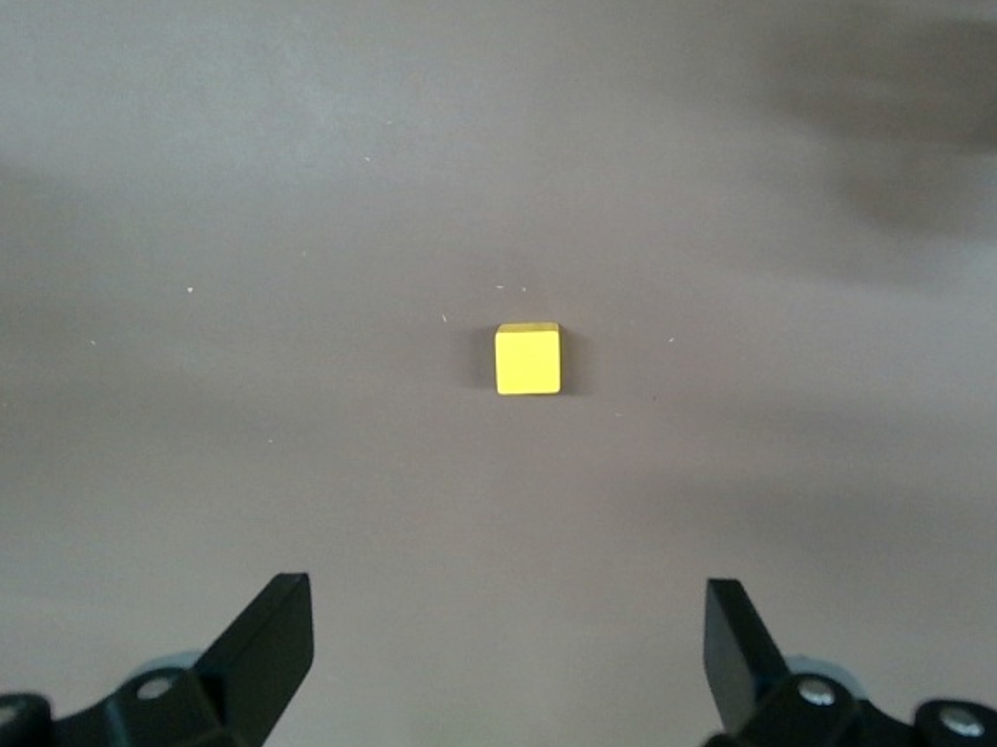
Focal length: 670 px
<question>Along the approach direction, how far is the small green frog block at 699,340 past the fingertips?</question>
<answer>No small green frog block in this image.</answer>
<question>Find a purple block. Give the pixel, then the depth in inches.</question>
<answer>Not found.</answer>
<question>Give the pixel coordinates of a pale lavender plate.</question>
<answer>Can't see any pale lavender plate.</answer>
<question>Along the approach direction, how far must the gripper still advance to reach the block at 529,361?</question>
<answer>14.1 inches.</answer>
